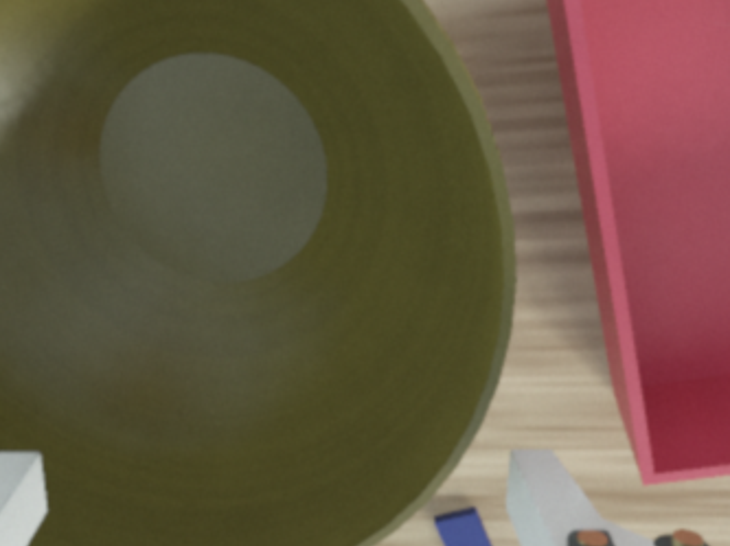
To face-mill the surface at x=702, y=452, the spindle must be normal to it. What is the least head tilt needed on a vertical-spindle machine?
90 deg.
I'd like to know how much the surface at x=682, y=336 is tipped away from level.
0 deg.
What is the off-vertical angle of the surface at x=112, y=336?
45 deg.
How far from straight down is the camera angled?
23 deg.
